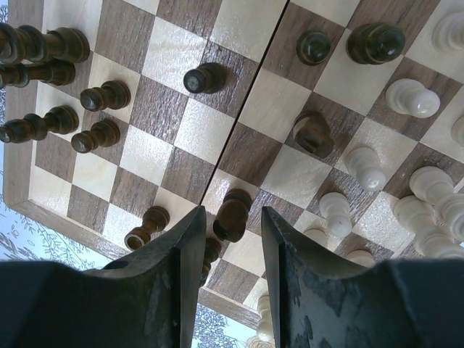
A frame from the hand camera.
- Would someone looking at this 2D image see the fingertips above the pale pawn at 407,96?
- no
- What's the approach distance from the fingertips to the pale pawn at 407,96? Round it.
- 2cm
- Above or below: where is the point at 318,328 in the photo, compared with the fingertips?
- below
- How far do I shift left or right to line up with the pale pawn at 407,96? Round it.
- 7cm right
